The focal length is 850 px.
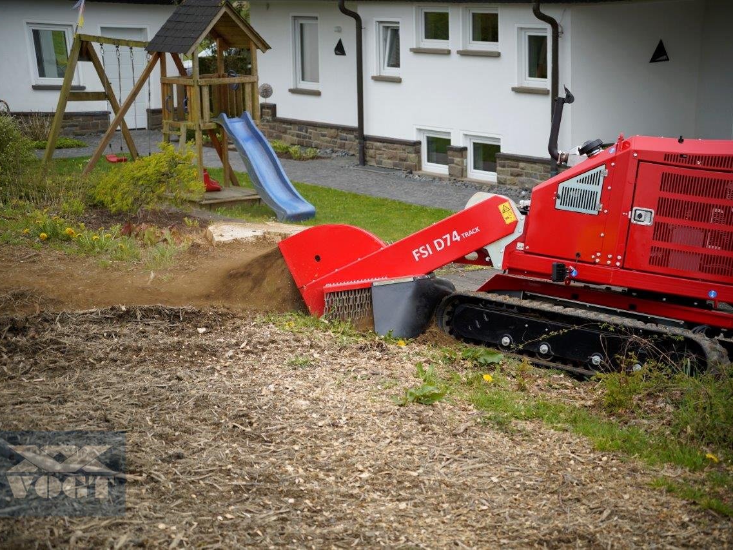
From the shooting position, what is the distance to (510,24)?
15.1 m

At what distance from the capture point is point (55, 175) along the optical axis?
13579 millimetres

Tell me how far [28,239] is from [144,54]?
46.8 ft

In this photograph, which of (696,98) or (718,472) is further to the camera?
(696,98)

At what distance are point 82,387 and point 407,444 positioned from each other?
2.23 m

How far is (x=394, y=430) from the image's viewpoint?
545 centimetres

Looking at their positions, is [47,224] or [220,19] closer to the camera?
[47,224]

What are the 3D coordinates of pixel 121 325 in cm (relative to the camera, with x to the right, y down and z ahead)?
(-203, 42, 710)

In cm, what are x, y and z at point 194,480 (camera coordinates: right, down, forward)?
(-94, 112, 464)

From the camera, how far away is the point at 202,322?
24.3 ft

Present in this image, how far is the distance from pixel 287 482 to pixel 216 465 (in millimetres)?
428

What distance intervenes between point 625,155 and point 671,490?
2.97m

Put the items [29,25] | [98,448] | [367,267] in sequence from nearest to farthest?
[98,448], [367,267], [29,25]

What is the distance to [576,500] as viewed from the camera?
4656mm

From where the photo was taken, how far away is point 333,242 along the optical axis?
7958mm

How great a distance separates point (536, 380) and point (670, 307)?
1315mm

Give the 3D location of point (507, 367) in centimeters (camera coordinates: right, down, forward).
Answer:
(115, 76, 690)

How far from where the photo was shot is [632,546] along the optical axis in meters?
4.22

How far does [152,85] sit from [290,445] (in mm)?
19949

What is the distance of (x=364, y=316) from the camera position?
7674 mm

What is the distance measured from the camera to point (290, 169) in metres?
18.1

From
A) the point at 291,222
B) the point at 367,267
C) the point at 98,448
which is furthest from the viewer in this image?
the point at 291,222

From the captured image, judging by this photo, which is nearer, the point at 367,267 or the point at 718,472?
the point at 718,472
